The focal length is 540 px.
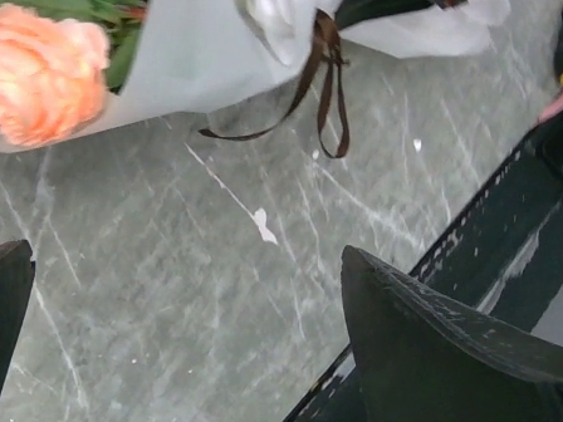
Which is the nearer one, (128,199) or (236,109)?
(128,199)

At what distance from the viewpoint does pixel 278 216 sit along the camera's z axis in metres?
0.47

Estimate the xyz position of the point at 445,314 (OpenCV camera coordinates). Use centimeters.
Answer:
(2.8, 1.8, 10.1)

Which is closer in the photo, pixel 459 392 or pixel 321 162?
pixel 459 392

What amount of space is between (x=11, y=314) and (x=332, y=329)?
1.195 ft

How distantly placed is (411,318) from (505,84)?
547 mm

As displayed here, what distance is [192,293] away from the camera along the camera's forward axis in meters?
0.43

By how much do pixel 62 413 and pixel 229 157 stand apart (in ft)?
0.79

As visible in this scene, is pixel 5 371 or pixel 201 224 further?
pixel 201 224

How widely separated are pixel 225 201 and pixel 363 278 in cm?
33.2

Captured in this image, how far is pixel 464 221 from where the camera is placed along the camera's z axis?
538 millimetres

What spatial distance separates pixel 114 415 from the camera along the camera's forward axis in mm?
394

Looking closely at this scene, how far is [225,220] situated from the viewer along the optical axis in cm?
45.2

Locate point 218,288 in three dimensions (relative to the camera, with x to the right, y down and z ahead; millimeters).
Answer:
(-53, 62, 440)

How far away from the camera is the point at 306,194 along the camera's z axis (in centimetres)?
48.3

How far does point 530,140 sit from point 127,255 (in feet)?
1.38

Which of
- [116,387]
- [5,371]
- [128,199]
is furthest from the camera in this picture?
[128,199]

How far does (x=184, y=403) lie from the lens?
16.31 inches

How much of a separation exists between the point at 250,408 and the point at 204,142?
0.721 ft

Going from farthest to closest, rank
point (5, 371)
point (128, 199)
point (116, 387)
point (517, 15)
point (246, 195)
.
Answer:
point (517, 15), point (246, 195), point (128, 199), point (116, 387), point (5, 371)

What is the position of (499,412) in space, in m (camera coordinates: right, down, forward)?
(0.028, 0.026, 0.075)

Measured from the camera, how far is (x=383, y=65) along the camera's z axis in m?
0.54

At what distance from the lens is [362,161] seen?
0.51 metres
